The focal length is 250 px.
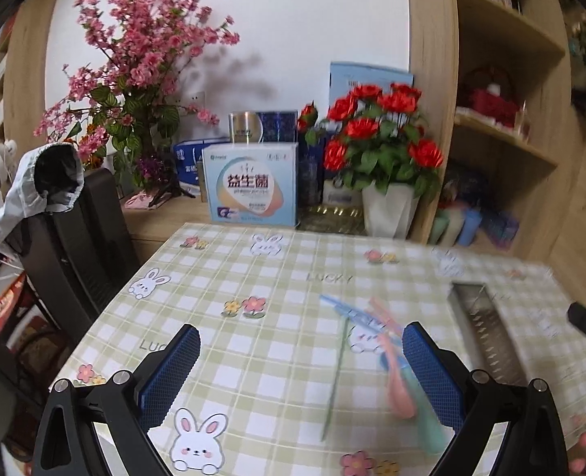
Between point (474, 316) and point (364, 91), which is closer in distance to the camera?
point (474, 316)

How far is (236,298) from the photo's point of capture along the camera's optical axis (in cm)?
44.6

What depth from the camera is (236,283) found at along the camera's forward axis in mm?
485

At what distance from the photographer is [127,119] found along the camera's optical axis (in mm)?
670

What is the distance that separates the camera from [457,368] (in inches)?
2.60

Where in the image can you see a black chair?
(77,243)

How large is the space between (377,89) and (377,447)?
640mm

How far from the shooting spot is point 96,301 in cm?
55.6

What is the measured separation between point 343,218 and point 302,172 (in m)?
0.198

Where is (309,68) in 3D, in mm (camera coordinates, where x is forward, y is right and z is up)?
(736, 54, 601)

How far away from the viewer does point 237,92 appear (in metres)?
0.820

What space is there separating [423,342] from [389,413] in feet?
0.861

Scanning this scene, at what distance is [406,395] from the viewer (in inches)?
10.71

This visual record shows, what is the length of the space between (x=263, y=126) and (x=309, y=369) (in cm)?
66.4

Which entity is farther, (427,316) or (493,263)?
(493,263)

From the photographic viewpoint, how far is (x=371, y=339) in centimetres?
36.7

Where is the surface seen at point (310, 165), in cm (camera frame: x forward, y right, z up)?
(77.1, 5.6, 23.0)

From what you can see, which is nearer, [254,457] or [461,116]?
[254,457]

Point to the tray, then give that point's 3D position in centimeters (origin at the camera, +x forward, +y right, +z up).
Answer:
(492, 340), at (32.8, 37.6, -18.7)
